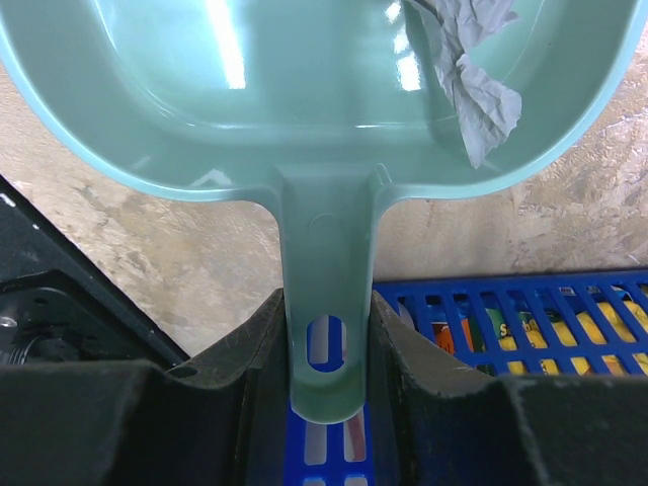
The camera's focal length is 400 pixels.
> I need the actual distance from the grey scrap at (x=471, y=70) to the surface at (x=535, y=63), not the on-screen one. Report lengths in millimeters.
17 mm
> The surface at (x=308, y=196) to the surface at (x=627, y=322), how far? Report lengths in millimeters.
190 mm
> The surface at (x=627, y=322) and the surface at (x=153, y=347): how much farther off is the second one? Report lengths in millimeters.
62 mm
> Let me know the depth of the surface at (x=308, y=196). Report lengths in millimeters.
107 mm
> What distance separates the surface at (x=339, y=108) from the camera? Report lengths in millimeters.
121 mm
